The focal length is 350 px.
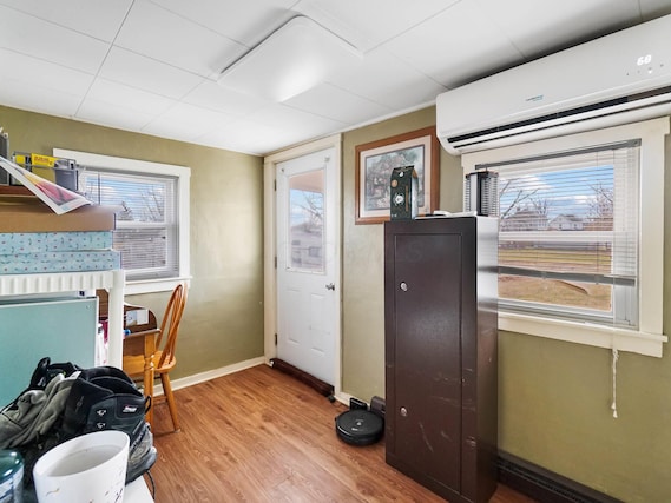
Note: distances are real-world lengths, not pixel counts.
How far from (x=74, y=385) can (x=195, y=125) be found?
2447 millimetres

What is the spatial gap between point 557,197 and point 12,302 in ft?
7.69

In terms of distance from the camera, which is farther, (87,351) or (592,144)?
(592,144)

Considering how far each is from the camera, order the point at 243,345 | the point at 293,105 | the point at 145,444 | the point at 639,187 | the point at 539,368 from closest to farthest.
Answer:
the point at 145,444 → the point at 639,187 → the point at 539,368 → the point at 293,105 → the point at 243,345

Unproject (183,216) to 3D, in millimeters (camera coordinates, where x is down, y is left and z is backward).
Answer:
(-318, 1367, -3231)

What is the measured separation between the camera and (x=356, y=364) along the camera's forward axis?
9.42ft

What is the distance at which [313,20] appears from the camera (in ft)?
4.67

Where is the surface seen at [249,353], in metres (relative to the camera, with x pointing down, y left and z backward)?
(1.08, 0.90, -3.73)

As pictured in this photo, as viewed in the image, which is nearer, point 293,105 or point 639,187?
point 639,187

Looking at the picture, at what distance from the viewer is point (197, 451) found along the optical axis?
2.32m

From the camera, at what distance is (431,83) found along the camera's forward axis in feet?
6.45

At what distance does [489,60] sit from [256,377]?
320 centimetres

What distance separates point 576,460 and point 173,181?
11.5 ft

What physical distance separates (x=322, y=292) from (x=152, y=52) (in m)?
2.14

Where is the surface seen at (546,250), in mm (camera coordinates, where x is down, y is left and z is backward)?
(-6, -1152, -1872)

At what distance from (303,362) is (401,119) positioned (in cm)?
237

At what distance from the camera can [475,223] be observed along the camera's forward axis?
1686 mm

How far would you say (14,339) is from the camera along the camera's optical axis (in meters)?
1.07

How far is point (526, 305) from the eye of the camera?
1947mm

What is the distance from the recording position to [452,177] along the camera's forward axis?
2.20 meters

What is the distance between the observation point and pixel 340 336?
299cm

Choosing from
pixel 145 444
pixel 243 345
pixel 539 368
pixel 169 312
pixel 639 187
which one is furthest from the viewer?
pixel 243 345
